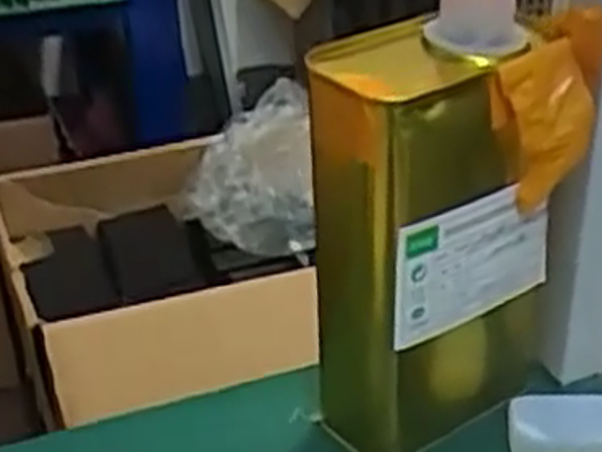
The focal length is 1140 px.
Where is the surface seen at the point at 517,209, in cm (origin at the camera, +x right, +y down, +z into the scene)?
(10.2, -0.8, 53.0)

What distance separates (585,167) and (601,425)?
13.1 centimetres

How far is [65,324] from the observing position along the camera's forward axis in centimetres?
127.9

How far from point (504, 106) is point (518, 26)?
0.064 m

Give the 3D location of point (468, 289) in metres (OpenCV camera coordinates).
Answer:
(0.080, 0.030, 0.536)

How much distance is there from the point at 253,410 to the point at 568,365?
172mm

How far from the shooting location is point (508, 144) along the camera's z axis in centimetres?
50.9

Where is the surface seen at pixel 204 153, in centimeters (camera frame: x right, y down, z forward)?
(-12.7, -9.6, 160.2)

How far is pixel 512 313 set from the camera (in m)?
0.585

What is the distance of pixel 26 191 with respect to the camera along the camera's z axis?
1603 mm

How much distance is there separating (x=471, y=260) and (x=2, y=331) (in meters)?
1.046

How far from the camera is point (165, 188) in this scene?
1.567 metres

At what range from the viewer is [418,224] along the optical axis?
0.495m

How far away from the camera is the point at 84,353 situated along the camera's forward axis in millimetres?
1310

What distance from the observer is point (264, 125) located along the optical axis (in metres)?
1.623

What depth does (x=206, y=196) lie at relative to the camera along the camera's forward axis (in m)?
1.503
